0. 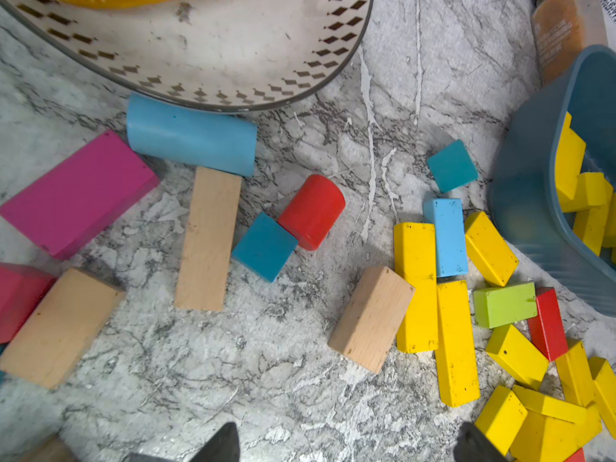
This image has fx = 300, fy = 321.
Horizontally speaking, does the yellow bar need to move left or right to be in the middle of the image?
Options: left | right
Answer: left
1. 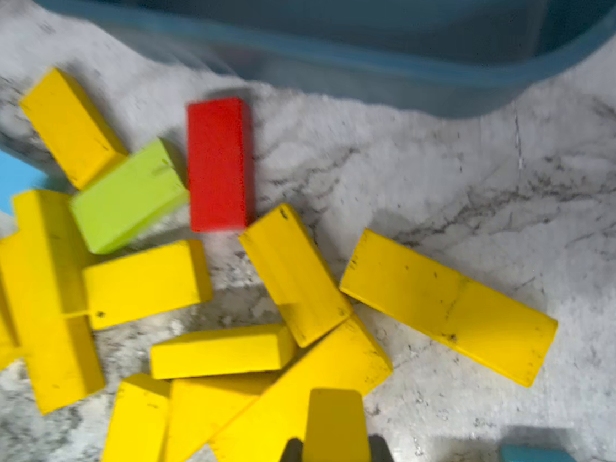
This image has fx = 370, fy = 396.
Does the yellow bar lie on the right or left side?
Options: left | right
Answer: right
